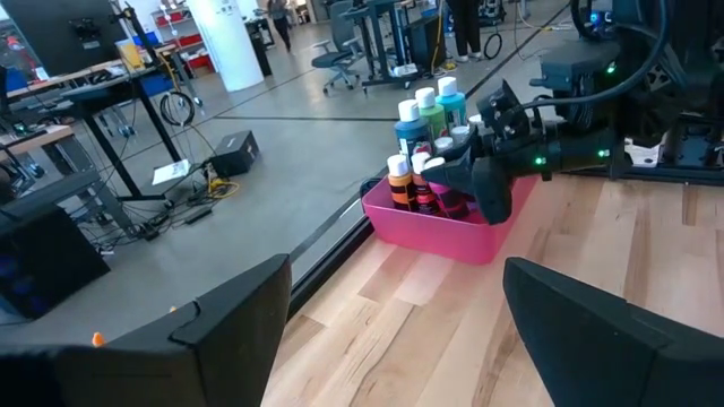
Vertical direction of the pink tray at (466, 241) from the white cap at (408, 107) in the frame: down
Direction to move the gripper sideways, away from the white cap at (408, 107): left.
Compared with the pink tray at (466, 241), the jaws are further to the left in the image.
